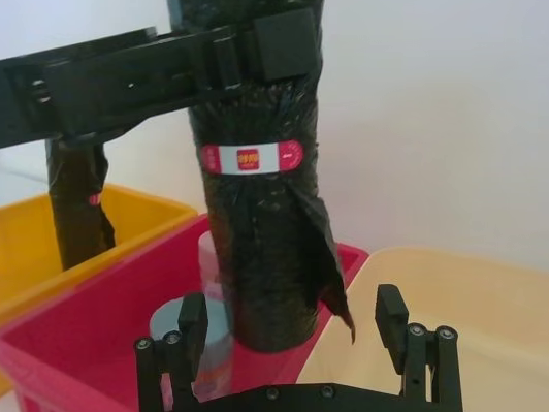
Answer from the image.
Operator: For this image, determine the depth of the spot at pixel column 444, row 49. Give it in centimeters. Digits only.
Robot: 36.6
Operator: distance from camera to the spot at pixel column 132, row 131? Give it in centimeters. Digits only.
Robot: 57.6
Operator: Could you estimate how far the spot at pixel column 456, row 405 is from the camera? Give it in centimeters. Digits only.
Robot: 12.2
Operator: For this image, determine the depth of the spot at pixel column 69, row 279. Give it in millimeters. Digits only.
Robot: 304
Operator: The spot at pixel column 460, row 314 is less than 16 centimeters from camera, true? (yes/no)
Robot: No
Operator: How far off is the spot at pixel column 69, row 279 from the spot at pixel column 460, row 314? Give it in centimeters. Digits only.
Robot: 33.2
